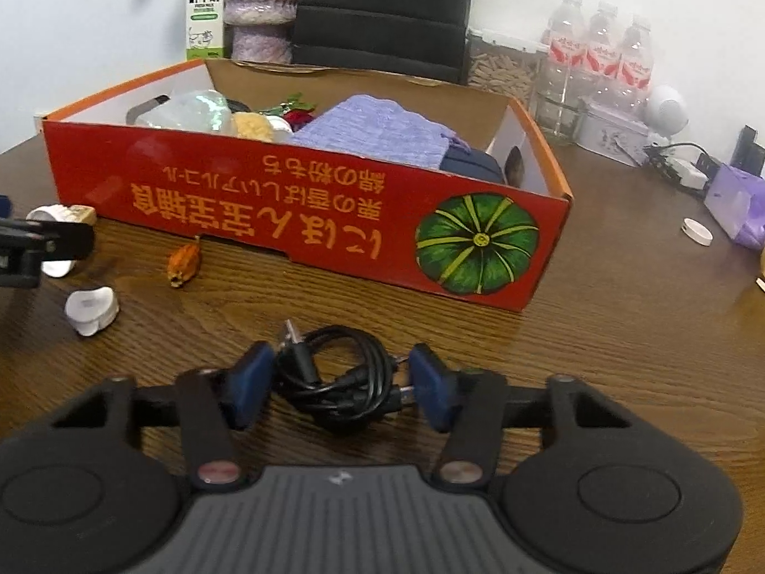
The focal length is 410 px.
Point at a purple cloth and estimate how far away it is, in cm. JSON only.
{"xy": [364, 125], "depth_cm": 27.5}
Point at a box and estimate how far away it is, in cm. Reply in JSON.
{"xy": [364, 217], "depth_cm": 19.6}
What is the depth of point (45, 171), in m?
0.318
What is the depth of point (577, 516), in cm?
4.1
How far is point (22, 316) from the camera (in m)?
0.172
